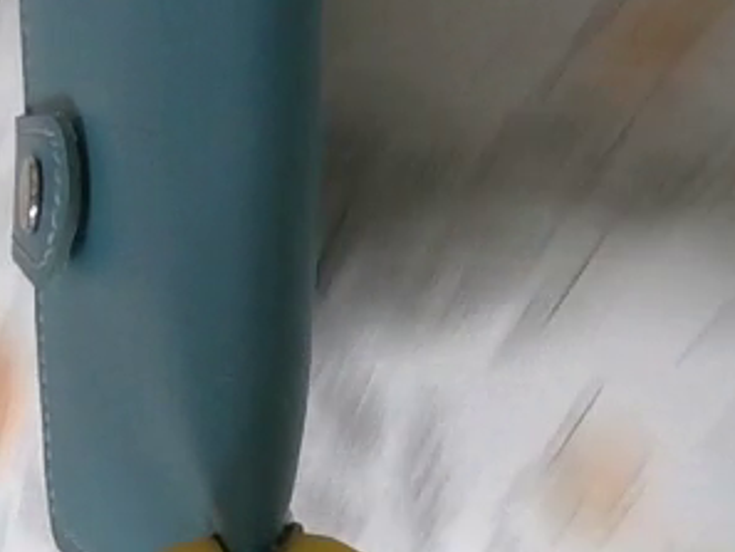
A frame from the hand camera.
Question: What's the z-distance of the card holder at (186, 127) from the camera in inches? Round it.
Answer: 4 inches

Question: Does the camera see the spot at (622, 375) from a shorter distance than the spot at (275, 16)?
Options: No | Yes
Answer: No

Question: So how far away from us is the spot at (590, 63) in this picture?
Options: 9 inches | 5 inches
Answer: 5 inches

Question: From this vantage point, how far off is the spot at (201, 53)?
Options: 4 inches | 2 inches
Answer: 4 inches

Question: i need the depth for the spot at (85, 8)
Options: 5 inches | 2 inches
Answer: 5 inches

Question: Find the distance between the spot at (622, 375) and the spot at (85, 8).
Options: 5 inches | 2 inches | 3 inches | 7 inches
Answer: 3 inches

